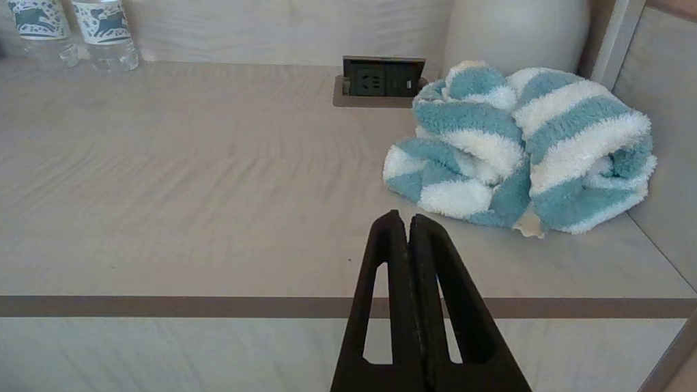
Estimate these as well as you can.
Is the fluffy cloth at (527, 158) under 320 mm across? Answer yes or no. Yes
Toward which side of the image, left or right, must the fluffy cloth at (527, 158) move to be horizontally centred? Left
